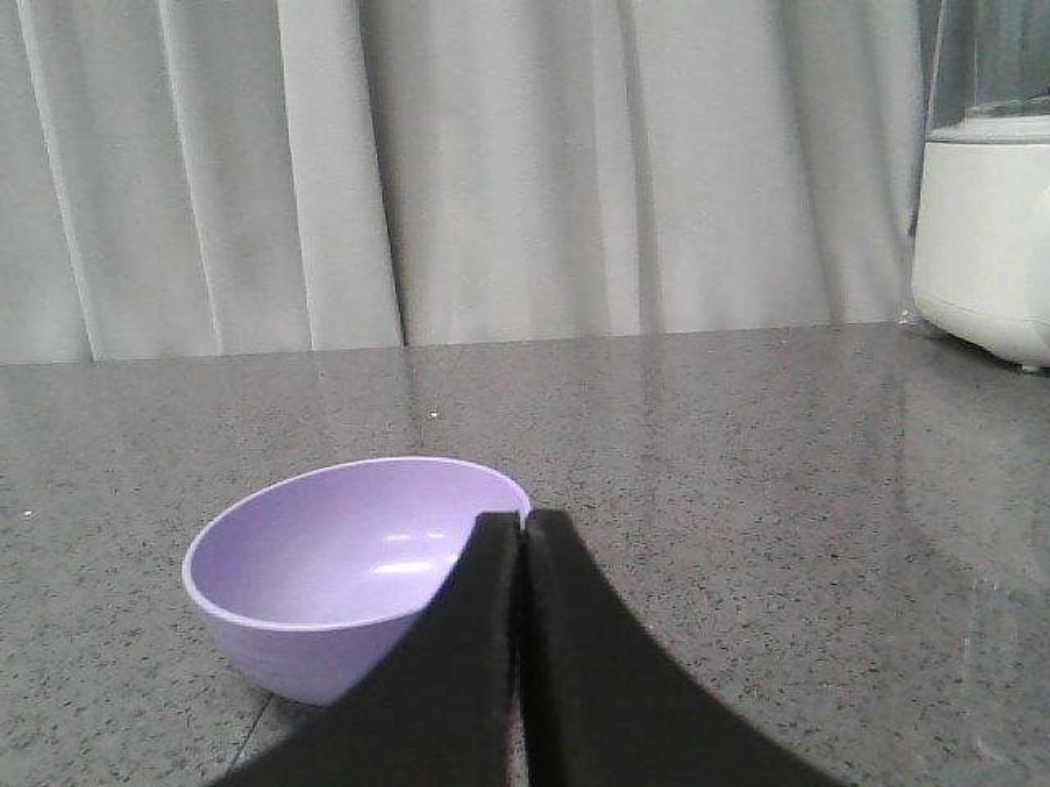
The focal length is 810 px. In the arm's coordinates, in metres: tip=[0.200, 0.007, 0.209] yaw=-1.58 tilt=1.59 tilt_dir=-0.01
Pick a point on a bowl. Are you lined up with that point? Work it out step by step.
Bowl: pixel (312, 574)
Going straight down, the gripper lands: below the picture
Error right in the picture ≈ -0.097 m
Error up in the picture ≈ 0.204 m
Picture right, in the arm's axes = (cos(yaw), sin(yaw)) = (cos(-1.58), sin(-1.58)) = (-0.009, -1.000)
Picture up, in the arm's axes = (-sin(yaw), cos(yaw)) = (1.000, -0.009)
Move = error right × picture right + error up × picture up = -0.097 × (-0.009, -1.000) + 0.204 × (1.000, -0.009) = (0.205, 0.095) m
Target = tip + move = (0.200, 0.007) + (0.205, 0.095) = (0.405, 0.102) m
Length of the move = √(0.205² + 0.095²) = 0.226 m
Lined up (within 0.02 m)? 0.226 ≥ 0.02, so no
